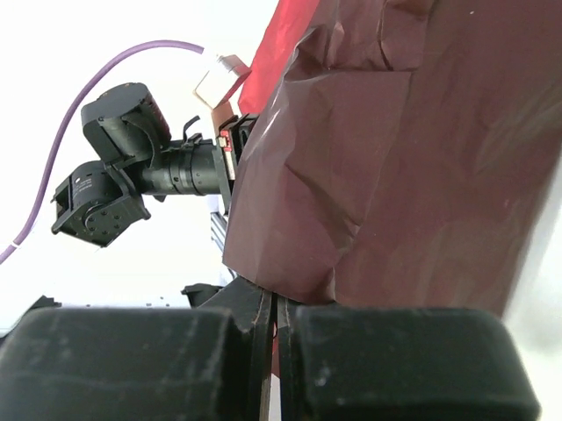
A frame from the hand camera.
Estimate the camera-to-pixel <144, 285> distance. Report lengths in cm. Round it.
90 centimetres or so.
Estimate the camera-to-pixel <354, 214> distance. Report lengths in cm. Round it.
It's roughly 11 centimetres from the lens.
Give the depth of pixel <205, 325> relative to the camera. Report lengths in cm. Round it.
About 3 centimetres.
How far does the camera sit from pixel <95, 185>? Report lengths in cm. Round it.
35 centimetres.
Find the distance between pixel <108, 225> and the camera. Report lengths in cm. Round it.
Depth: 35 centimetres.
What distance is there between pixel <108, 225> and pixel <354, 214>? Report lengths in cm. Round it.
Somewhere around 32 centimetres.
